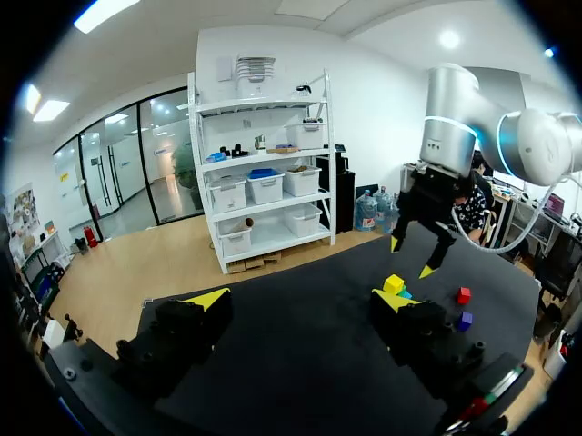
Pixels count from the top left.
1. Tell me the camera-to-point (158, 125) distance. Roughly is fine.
approx. 2.0 meters
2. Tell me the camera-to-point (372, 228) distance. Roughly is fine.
approx. 2.1 meters
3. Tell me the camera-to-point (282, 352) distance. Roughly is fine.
approx. 0.3 meters
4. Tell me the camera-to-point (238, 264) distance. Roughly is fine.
approx. 1.7 meters
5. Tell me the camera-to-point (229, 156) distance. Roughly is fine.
approx. 1.4 meters
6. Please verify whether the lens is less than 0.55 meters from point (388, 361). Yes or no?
yes
